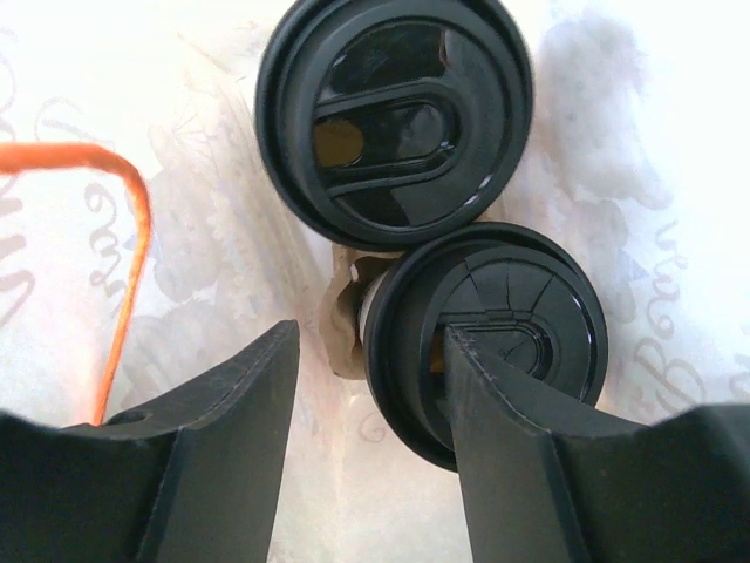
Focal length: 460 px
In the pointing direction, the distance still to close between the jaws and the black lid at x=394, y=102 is 0.043 m.
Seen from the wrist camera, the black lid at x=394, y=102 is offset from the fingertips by 0.008 m to the right.
